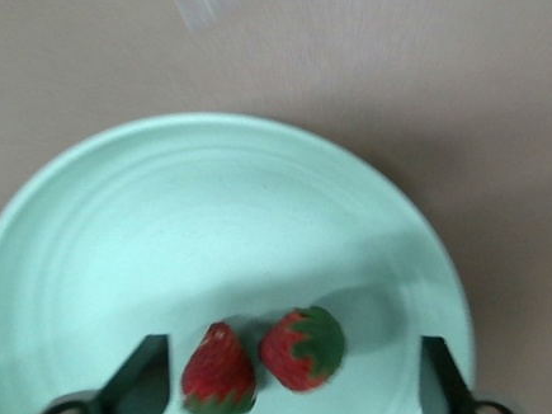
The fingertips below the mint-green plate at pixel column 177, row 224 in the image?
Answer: yes
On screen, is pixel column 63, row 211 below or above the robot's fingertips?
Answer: above
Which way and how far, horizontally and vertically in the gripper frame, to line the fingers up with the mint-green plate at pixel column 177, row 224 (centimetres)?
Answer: 5.1 cm to the left and 3.5 cm up
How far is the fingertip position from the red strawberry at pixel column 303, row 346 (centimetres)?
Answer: approximately 2.0 cm
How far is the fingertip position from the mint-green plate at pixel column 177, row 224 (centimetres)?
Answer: approximately 7.4 cm
